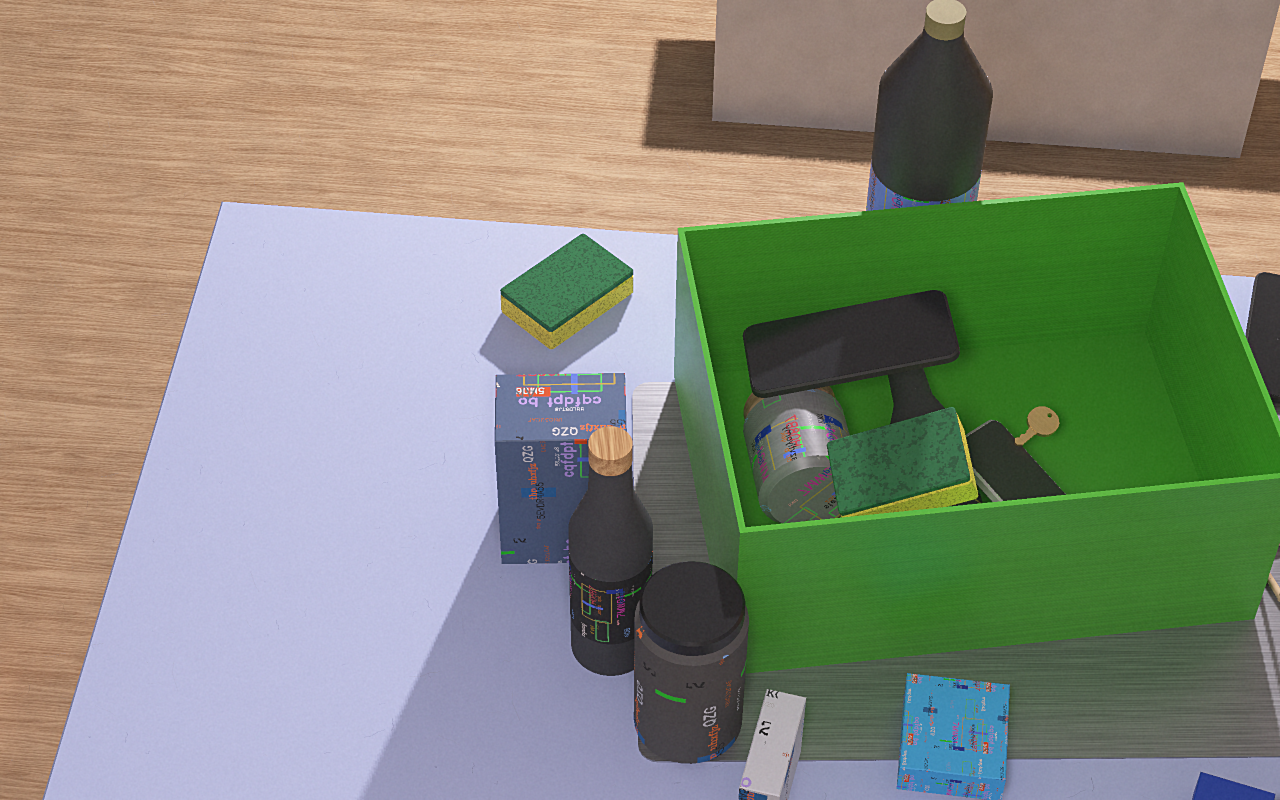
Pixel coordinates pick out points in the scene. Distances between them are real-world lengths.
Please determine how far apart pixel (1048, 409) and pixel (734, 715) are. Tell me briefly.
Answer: Straight-line distance, pixel (1048, 409) to pixel (734, 715): 0.38 m.
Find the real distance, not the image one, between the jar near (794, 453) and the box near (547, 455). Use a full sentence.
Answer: A straight line from the jar near (794, 453) to the box near (547, 455) would be 0.18 m long.
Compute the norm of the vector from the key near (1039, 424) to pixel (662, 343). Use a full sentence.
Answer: In the real scene, the key near (1039, 424) and pixel (662, 343) are separated by 0.33 m, point to point.
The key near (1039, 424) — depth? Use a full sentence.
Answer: Looking through the camera, the key near (1039, 424) is about 1.91 m away.
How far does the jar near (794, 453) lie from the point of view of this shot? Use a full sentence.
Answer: The jar near (794, 453) lies at roughly 1.81 m from the camera.
